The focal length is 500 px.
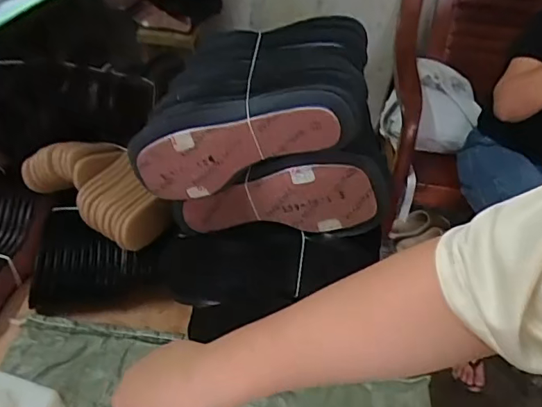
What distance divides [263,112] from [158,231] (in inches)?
8.50

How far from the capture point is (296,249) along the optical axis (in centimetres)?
57.6

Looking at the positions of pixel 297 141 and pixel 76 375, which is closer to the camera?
pixel 297 141

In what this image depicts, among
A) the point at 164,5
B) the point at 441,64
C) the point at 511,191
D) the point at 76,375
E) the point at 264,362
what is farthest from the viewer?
the point at 441,64

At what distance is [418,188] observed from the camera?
5.157 feet

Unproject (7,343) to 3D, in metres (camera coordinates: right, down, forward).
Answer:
(-0.331, 0.176, 0.629)

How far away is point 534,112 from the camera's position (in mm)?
1201

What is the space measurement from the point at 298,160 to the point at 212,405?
0.269 m

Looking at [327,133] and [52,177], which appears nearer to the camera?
[327,133]

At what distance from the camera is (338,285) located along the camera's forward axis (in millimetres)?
384

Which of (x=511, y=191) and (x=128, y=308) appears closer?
(x=128, y=308)

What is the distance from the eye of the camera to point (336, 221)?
56.3 cm

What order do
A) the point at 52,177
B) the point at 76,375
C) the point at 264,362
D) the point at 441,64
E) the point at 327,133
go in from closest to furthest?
the point at 264,362, the point at 327,133, the point at 76,375, the point at 52,177, the point at 441,64

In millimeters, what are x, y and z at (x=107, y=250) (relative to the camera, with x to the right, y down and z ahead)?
(-223, 64, 681)

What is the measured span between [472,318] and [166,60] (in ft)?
2.262

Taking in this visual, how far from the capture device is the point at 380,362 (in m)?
0.359

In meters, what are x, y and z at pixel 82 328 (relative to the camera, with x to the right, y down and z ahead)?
(-0.243, 0.161, 0.645)

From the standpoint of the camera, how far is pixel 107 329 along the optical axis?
2.131 ft

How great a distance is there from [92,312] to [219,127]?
0.336 metres

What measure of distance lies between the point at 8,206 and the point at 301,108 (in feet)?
1.542

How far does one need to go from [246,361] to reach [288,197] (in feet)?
0.779

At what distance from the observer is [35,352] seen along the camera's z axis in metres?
0.616

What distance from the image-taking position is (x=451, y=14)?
1732 millimetres
